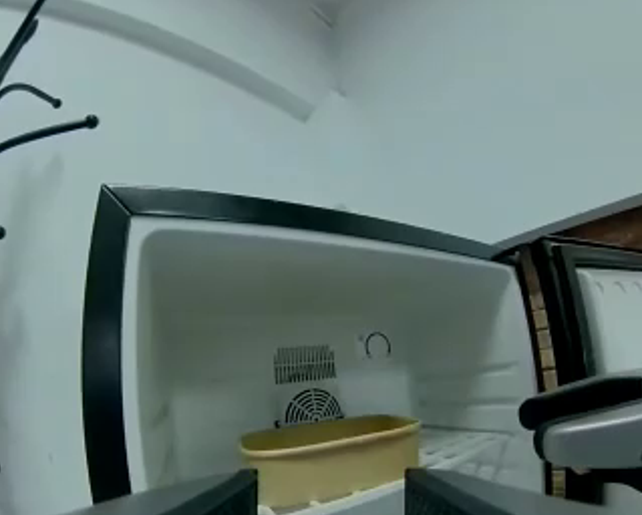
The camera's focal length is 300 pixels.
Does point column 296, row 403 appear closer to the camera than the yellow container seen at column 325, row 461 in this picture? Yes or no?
No

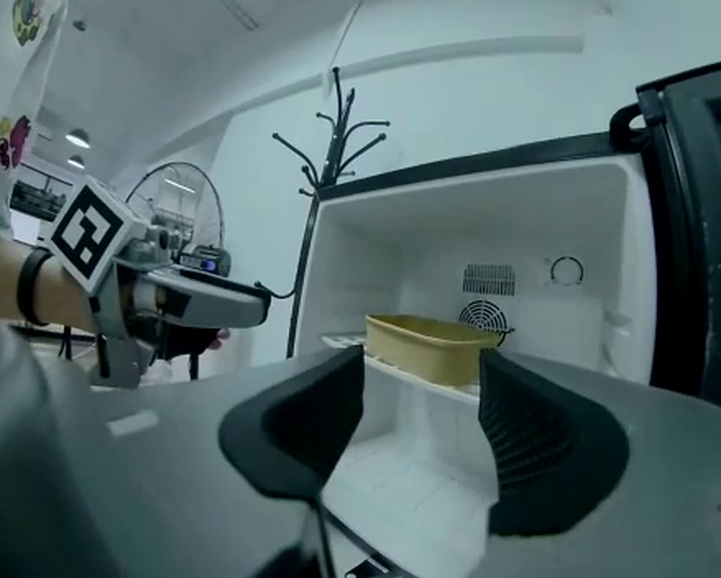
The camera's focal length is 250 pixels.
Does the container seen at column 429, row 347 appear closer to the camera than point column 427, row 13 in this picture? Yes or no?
Yes

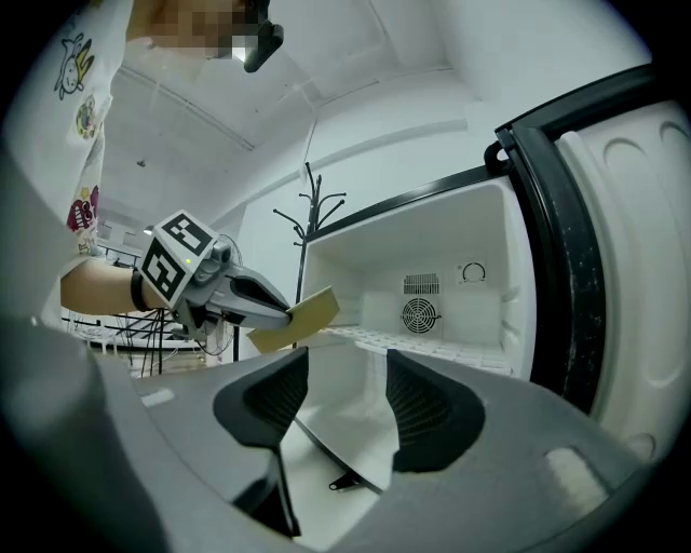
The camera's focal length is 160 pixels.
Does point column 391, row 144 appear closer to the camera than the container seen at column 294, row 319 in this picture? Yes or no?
No

